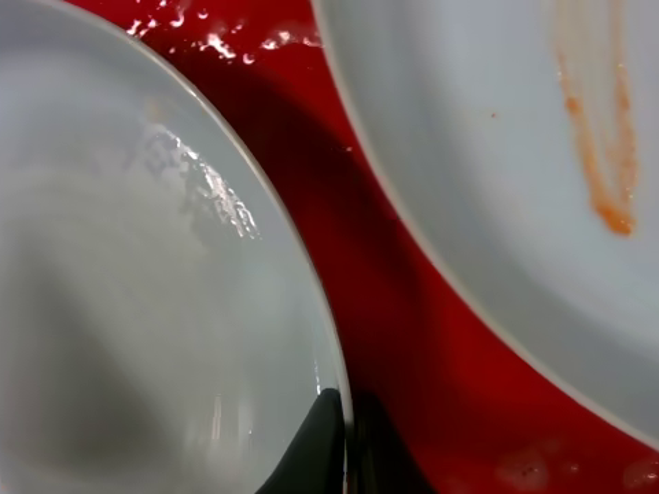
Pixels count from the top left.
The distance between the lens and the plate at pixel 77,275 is 12.3 cm.
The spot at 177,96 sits 10.2 cm from the camera.
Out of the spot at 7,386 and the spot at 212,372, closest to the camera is the spot at 212,372.
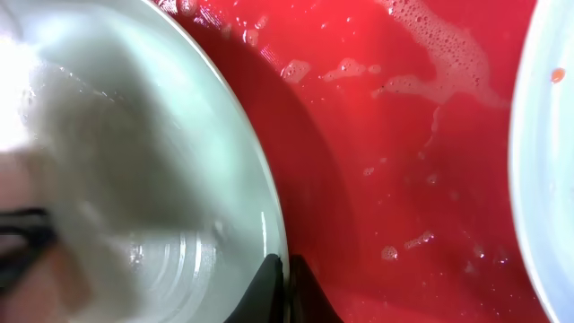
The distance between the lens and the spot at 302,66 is 8.8 cm.
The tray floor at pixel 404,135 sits 8.2 cm from the camera.
